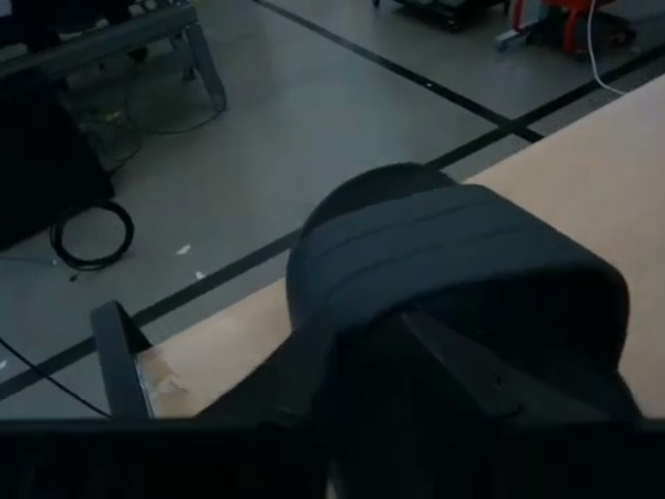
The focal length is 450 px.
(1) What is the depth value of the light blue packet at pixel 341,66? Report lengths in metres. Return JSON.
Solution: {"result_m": null}
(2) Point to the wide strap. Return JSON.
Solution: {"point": [462, 257]}
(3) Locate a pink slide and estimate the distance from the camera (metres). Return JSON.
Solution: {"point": null, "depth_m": null}
